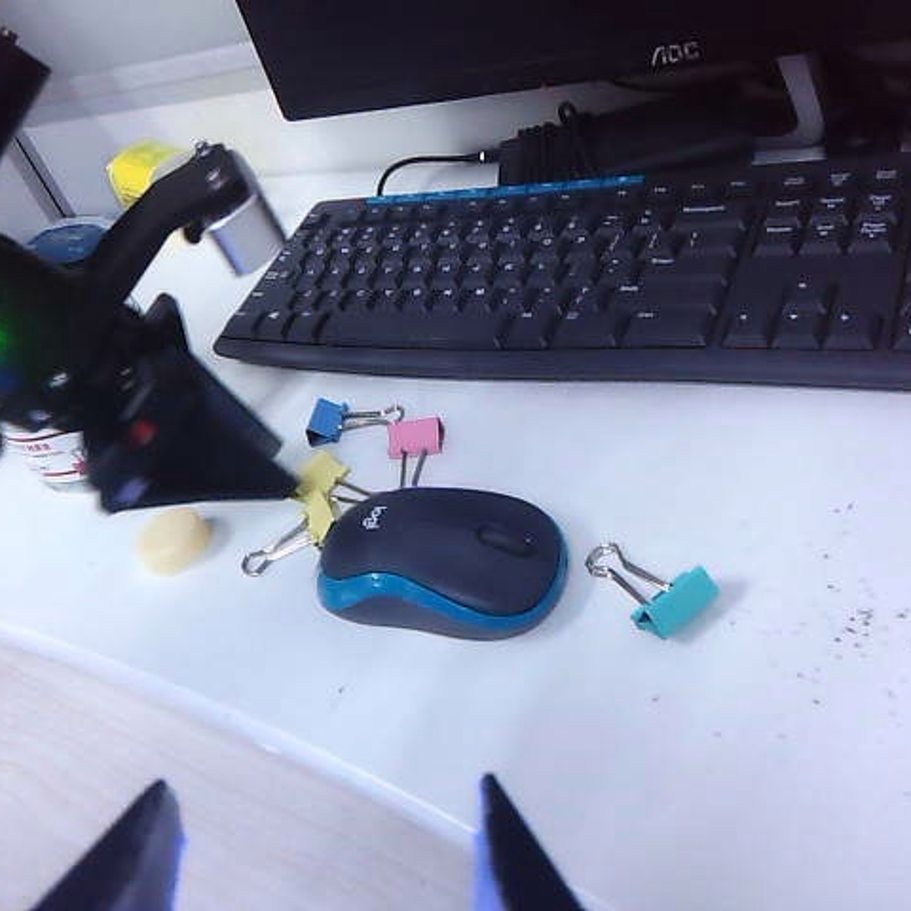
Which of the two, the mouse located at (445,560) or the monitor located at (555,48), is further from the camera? the monitor
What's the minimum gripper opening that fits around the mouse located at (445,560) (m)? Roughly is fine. approximately 0.05 meters
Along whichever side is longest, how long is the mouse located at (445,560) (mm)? approximately 95 millimeters
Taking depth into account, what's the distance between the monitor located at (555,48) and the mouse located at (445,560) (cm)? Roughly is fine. approximately 30 centimeters
